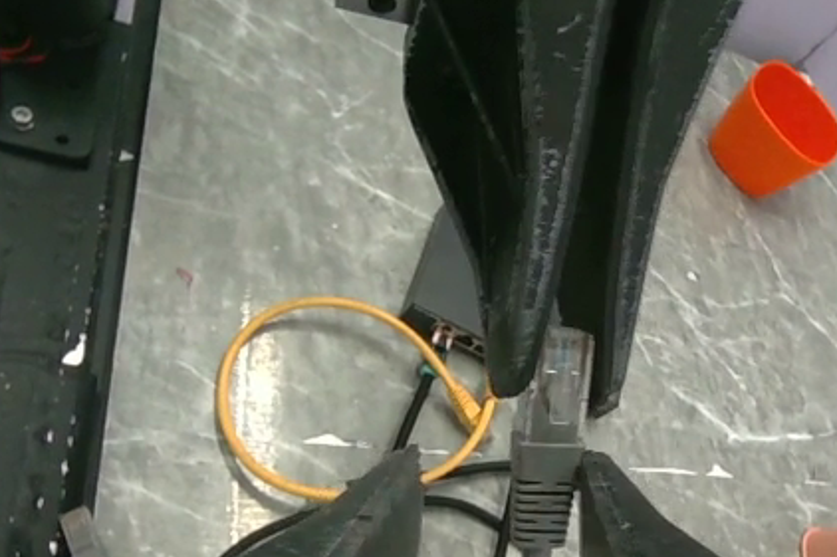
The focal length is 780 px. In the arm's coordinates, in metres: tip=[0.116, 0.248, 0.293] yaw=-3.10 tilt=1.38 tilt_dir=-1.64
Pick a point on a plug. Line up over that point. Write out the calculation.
Plug: pixel (564, 359)
Spot straight below the gripper: (496, 469)
Error right in the image: about 0.005 m
Error up in the image: about 0.017 m
Image right, in the arm's axes = (cos(yaw), sin(yaw)) = (cos(-3.10), sin(-3.10)) = (-0.999, -0.042)
Image up, in the arm's axes = (-sin(yaw), cos(yaw)) = (0.042, -0.999)
Move = error right * image right + error up * image up = 0.005 * (-0.999, -0.042) + 0.017 * (0.042, -0.999) = (-0.004, -0.017) m
Goal = tip + move = (0.116, 0.248) + (-0.004, -0.017) = (0.112, 0.231) m
Distance to move = sqrt((-0.004)^2 + (-0.017)^2) = 0.017 m
Lined up before moving (within 0.02 m)? 0.017 < 0.02, so yes
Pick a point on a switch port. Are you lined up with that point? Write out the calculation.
Switch port: pixel (455, 330)
Spot straight below the gripper: (496, 469)
Error right in the image: about 0.100 m (measured parallel to the ground, though from here the point appears left of the landing spot)
Error up in the image: about 0.201 m
Image right, in the arm's axes = (cos(yaw), sin(yaw)) = (cos(-3.10), sin(-3.10)) = (-0.999, -0.042)
Image up, in the arm's axes = (-sin(yaw), cos(yaw)) = (0.042, -0.999)
Move = error right * image right + error up * image up = 0.100 * (-0.999, -0.042) + 0.201 * (0.042, -0.999) = (-0.091, -0.205) m
Goal = tip + move = (0.116, 0.248) + (-0.091, -0.205) = (0.025, 0.043) m
Distance to move = sqrt((-0.091)^2 + (-0.205)^2) = 0.224 m
Lined up (within 0.02 m)? 0.224 >= 0.02, so no
